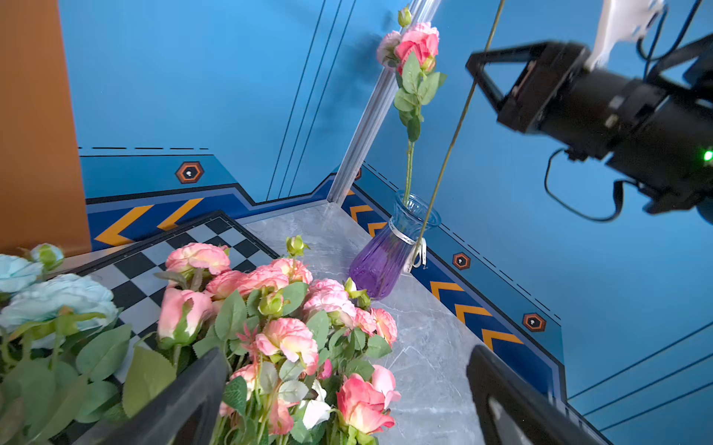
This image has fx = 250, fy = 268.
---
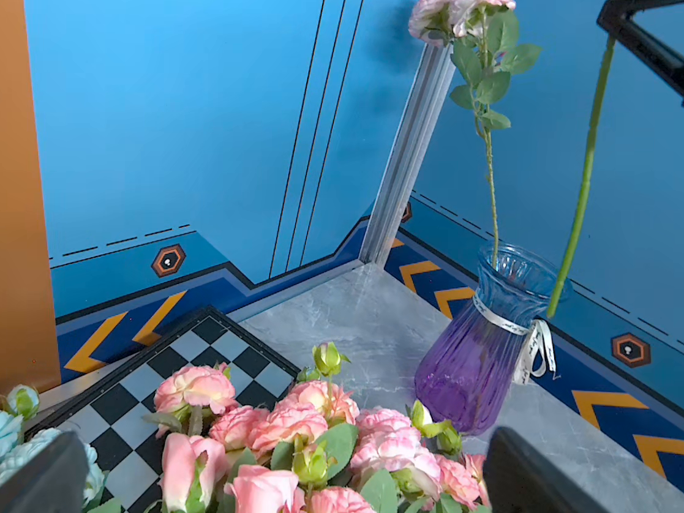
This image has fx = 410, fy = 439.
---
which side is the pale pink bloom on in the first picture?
left
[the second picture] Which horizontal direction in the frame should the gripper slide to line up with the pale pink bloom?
left
